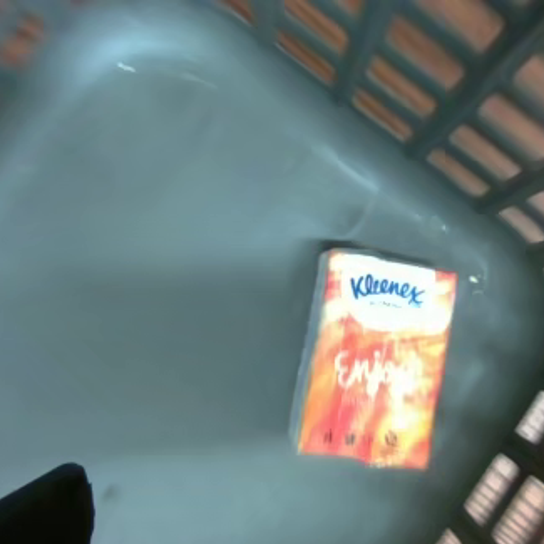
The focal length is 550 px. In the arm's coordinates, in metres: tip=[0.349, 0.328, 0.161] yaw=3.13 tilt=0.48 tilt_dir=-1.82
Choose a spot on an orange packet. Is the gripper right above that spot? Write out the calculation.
Orange packet: pixel (374, 362)
Going straight down, the gripper lands at: (303, 398)
Error right in the picture ≈ 0.026 m
Error up in the picture ≈ 0.013 m
Picture right, in the arm's axes = (cos(yaw), sin(yaw)) = (cos(3.13), sin(3.13)) = (-1.000, 0.012)
Picture up, in the arm's axes = (-sin(yaw), cos(yaw)) = (-0.012, -1.000)
Move = error right × picture right + error up × picture up = 0.026 × (-1.000, 0.012) + 0.013 × (-0.012, -1.000) = (-0.026, -0.013) m
Goal = tip + move = (0.349, 0.328) + (-0.026, -0.013) = (0.323, 0.315) m
Distance to move = √((-0.026)² + (-0.013)²) = 0.029 m
Lined up (within 0.02 m)? 0.029 ≥ 0.02, so no
